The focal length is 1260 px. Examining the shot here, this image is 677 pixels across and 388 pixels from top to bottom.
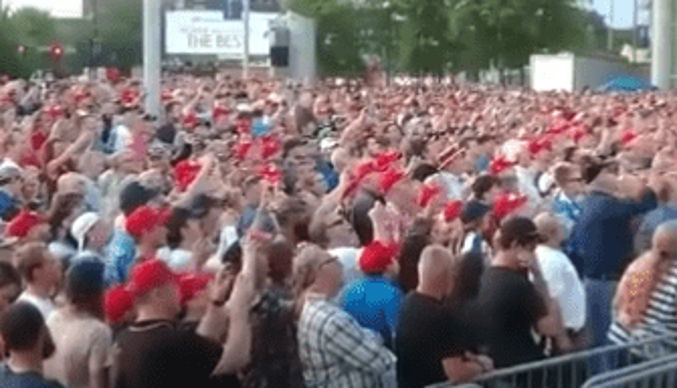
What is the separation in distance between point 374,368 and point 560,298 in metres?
1.42

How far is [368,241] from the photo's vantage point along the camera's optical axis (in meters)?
6.96

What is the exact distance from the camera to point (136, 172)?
27.4ft

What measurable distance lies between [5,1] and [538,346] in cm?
282

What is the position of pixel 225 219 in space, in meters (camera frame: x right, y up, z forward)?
(-0.60, -0.13, 6.80)

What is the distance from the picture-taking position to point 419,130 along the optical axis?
11.8m

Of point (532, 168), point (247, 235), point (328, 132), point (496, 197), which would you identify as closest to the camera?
point (247, 235)

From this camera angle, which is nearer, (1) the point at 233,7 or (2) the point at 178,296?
(2) the point at 178,296

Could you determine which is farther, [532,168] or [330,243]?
[532,168]

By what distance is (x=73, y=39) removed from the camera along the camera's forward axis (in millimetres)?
6224

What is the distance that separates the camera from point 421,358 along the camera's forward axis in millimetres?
5273

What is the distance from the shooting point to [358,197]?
24.6 ft

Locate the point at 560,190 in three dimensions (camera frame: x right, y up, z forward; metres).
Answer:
(1.45, 0.02, 8.15)

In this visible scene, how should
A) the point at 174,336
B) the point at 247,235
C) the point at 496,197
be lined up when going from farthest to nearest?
the point at 496,197
the point at 247,235
the point at 174,336

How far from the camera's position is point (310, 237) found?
251 inches

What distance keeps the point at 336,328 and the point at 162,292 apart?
80 cm

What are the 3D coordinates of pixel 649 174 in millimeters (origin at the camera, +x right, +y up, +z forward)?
(1983, 121, 7949)

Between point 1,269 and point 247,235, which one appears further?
point 247,235

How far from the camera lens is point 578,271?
709 centimetres

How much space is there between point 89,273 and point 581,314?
2609 millimetres

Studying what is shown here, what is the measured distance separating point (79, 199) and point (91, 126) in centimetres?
379

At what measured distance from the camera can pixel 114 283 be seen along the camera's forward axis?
18.3 ft

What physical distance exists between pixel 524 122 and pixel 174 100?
13.9 feet
